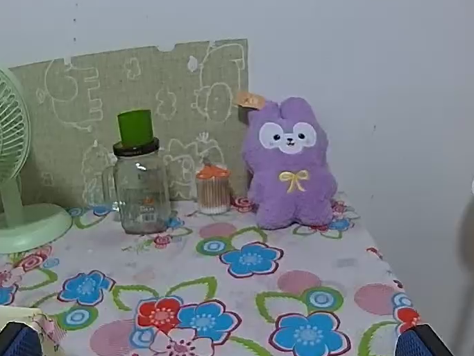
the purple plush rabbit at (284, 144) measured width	4.9in
